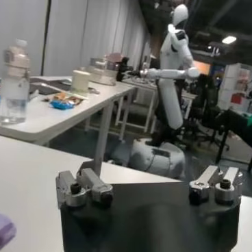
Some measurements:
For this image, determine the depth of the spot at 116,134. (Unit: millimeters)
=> about 3369mm
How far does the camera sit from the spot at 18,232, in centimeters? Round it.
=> about 30cm
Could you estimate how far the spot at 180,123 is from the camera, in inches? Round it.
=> about 85in
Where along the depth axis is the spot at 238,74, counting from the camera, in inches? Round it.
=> about 176in
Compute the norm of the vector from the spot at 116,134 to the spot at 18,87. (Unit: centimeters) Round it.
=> about 273cm
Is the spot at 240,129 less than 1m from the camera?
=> no
